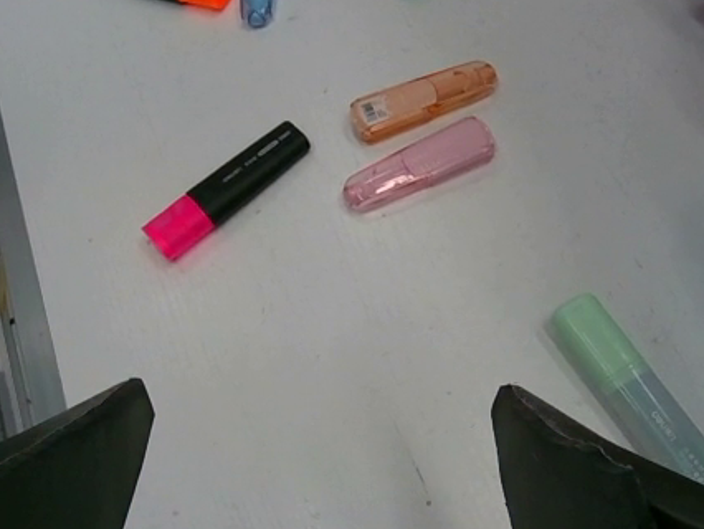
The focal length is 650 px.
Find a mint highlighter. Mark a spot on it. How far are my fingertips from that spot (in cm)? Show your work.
Where the fingertips would meet: pixel (320, 401), depth ≈ 14.9 cm
Mint highlighter: pixel (628, 386), depth ≈ 28.3 cm
Forward = object depth − fingertip depth = 28.3 − 14.9 = 13.4 cm
Right of the fingertips ≈ 13.0 cm
Down from the fingertips ≈ 0.8 cm
Distance = √(forward² + right² + down²) = √(13.4² + 13.0² + 0.8²) = 18.7 cm
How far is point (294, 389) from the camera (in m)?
0.324
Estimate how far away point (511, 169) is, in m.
0.349
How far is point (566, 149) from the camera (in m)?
0.348
